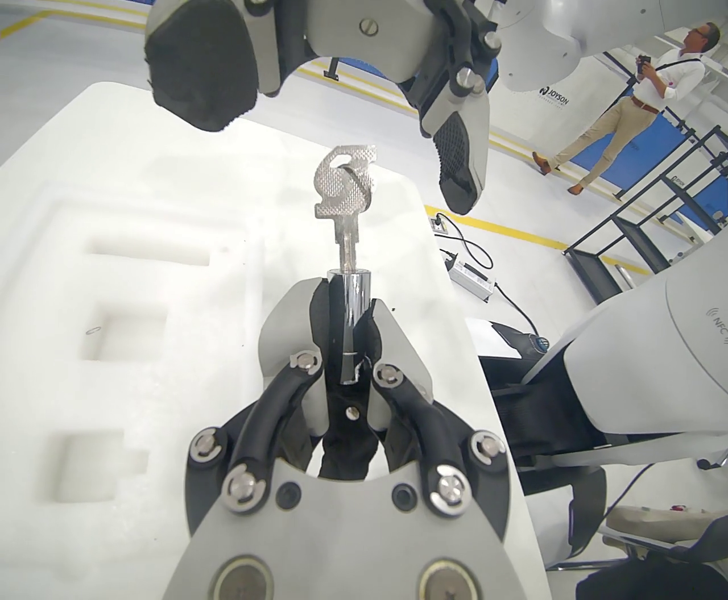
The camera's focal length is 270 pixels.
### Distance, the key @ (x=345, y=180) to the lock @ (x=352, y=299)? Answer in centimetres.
4.4 cm

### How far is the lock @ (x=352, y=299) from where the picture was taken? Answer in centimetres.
10.4 cm

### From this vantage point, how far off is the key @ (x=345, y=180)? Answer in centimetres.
10.1 cm

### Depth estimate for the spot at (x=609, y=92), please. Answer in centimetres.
254.0 cm

